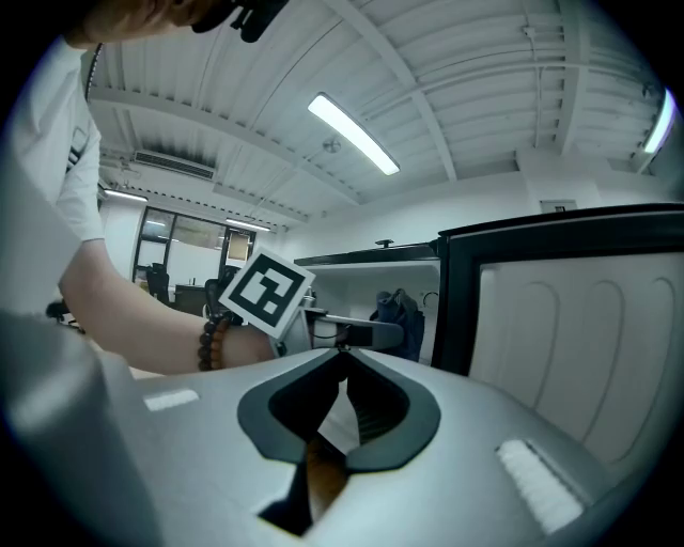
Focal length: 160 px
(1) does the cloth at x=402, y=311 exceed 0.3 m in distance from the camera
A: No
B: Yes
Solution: A
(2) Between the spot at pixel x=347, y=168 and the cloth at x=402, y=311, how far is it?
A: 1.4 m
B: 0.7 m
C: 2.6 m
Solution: C
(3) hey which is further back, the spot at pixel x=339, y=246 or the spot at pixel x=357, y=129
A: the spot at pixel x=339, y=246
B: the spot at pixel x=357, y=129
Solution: A
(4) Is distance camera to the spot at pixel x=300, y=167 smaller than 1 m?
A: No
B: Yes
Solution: A
